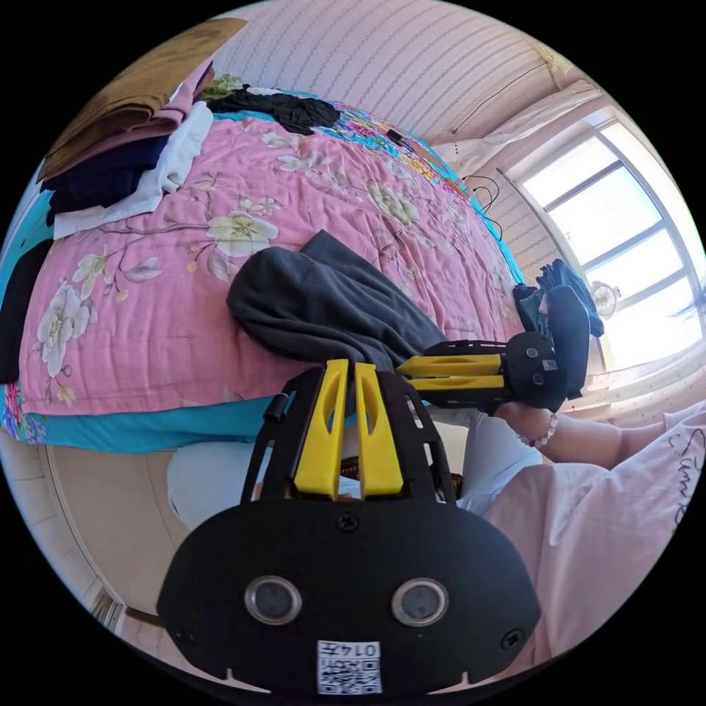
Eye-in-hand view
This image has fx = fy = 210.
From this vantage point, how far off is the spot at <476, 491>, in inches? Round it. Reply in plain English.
Looking through the camera, the spot at <476, 491> is about 13 in away.
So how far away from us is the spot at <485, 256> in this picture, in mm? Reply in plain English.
Relative to the camera, the spot at <485, 256> sits at a depth of 676 mm.
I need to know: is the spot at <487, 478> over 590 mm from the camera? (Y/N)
N
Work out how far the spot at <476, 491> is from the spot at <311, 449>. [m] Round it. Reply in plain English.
The spot at <476, 491> and the spot at <311, 449> are 0.43 m apart.
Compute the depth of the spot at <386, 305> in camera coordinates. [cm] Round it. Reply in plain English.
The depth of the spot at <386, 305> is 29 cm.
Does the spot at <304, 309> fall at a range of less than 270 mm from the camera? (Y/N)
Y
